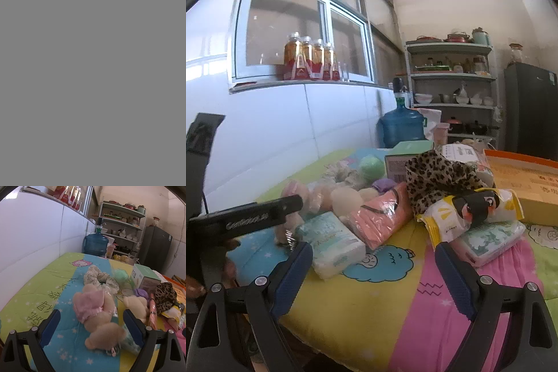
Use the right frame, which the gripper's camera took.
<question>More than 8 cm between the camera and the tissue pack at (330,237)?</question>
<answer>yes</answer>
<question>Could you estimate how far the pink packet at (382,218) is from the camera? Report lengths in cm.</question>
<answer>18.4 cm</answer>
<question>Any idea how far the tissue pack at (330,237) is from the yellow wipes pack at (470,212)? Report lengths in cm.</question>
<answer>13.2 cm</answer>
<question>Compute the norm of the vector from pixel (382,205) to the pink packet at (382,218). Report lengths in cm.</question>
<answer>1.6 cm</answer>
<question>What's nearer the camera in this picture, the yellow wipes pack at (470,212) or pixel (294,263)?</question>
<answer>pixel (294,263)</answer>
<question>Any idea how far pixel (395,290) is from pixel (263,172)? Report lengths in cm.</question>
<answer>39.4 cm</answer>
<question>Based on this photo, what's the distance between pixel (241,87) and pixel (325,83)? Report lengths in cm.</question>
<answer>33.6 cm</answer>
